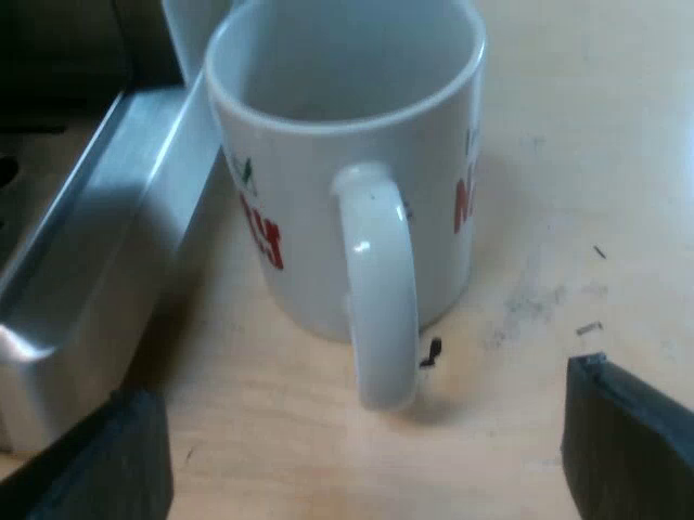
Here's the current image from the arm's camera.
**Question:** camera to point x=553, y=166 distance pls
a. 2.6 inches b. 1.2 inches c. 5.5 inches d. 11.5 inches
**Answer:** d.

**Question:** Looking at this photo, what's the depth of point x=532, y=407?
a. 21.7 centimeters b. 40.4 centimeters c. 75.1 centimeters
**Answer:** a.

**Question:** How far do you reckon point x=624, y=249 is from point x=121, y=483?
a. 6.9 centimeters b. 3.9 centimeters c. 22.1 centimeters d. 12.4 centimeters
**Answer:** c.

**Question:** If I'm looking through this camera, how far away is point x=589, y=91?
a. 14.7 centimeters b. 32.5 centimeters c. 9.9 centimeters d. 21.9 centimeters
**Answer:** b.

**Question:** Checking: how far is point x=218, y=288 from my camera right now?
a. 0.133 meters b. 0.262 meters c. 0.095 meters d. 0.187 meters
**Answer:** b.

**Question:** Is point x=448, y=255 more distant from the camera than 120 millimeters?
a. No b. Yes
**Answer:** b.

